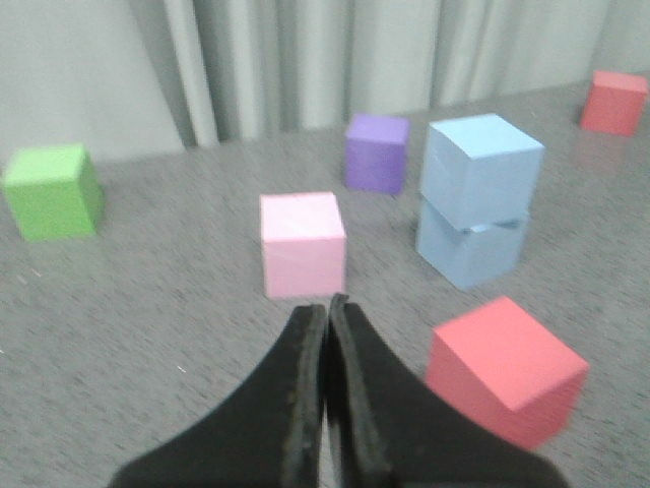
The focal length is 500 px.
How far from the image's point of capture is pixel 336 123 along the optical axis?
0.678 meters

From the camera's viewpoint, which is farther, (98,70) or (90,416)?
(98,70)

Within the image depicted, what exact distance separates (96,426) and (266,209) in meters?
0.188

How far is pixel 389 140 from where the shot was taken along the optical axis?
500mm

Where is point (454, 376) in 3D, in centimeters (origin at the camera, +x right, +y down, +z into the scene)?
(7.5, 9.1, 29.2)

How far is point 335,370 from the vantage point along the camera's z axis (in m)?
0.103

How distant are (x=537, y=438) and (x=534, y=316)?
114 mm

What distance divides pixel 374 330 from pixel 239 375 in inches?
10.25

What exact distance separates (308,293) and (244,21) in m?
0.342

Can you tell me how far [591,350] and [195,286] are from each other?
12.07 inches

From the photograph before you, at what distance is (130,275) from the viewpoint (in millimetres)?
425

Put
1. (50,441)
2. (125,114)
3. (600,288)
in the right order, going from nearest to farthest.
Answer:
(50,441)
(600,288)
(125,114)

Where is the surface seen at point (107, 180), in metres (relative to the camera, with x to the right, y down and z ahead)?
(-0.240, -0.045, 0.551)

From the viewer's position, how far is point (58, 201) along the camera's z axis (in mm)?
445

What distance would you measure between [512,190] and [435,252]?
88mm

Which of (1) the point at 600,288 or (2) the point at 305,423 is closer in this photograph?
(2) the point at 305,423

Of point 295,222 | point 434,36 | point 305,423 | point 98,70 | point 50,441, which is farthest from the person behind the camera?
point 434,36

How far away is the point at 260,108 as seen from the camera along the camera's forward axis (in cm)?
63.9

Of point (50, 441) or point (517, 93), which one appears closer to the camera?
point (50, 441)

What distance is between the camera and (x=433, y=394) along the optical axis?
3.08 inches

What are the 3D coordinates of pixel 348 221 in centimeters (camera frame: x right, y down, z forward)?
(2.3, 0.0, 49.2)

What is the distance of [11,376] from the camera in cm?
34.0

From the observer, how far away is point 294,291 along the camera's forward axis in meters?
0.399
